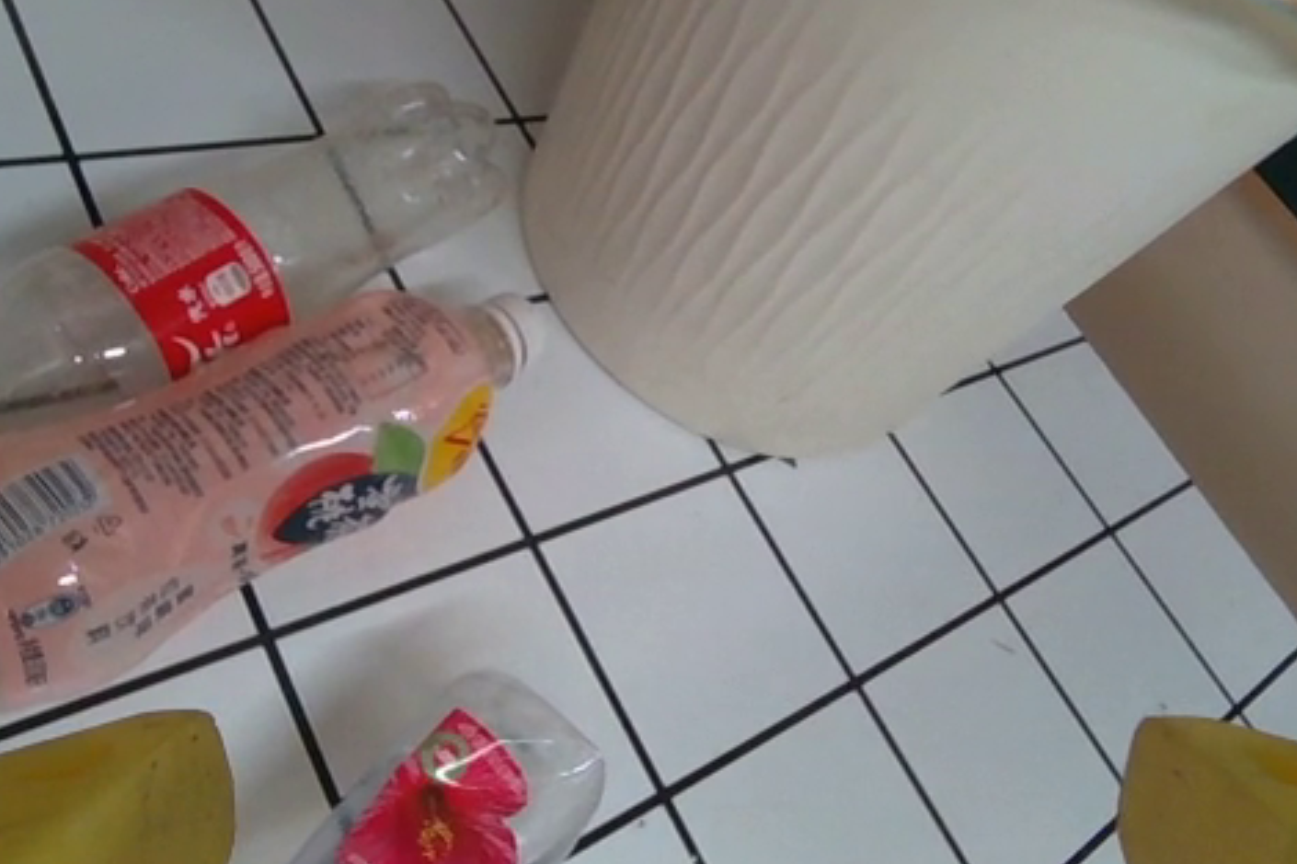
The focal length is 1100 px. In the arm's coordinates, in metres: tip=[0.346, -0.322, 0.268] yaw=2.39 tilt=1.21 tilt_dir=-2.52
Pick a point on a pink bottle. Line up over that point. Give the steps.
Pink bottle: pixel (200, 489)
Spot straight below the gripper: below the picture
Error right in the picture ≈ -0.044 m
Error up in the picture ≈ 0.130 m
Picture right, in the arm's axes = (cos(yaw), sin(yaw)) = (cos(2.39), sin(2.39)) = (-0.731, 0.683)
Picture up, in the arm's axes = (-sin(yaw), cos(yaw)) = (-0.683, -0.731)
Move = error right · picture right + error up · picture up = -0.044 · (-0.731, 0.683) + 0.130 · (-0.683, -0.731) = (-0.057, -0.125) m
Goal = tip + move = (0.346, -0.322) + (-0.057, -0.125) = (0.289, -0.447) m
Length of the move = √((-0.057)² + (-0.125)²) = 0.137 m
Lined up before the move (within 0.02 m)? 0.137 ≥ 0.02, so no
